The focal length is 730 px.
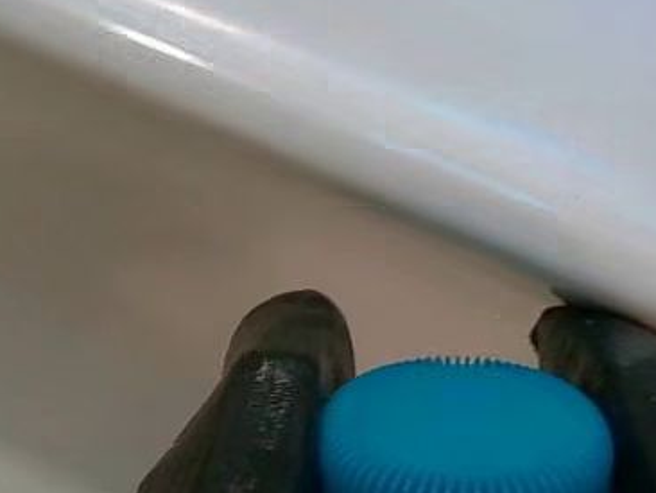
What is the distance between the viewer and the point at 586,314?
0.079 metres

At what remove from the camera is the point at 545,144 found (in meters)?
0.139

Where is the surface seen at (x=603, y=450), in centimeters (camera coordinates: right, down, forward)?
(2.5, 1.9, 6.3)

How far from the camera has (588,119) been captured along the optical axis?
138mm

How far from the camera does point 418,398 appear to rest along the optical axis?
7.1 cm

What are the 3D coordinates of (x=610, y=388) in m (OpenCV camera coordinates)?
(0.029, 0.014, 0.070)

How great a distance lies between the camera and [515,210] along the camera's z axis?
0.078 metres

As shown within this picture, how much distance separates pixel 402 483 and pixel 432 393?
13mm

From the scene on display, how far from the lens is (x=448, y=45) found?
14.4 cm

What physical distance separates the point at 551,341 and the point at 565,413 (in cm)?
1.5

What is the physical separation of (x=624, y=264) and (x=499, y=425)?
0.024 meters

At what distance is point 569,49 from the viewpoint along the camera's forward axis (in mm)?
138

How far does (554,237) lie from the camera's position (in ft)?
0.254

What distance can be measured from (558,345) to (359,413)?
2.6cm

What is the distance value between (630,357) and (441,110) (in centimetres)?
8.1

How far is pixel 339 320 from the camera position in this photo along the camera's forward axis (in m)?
0.085

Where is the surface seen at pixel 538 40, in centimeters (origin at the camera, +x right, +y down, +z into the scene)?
(4.1, -4.0, 14.0)
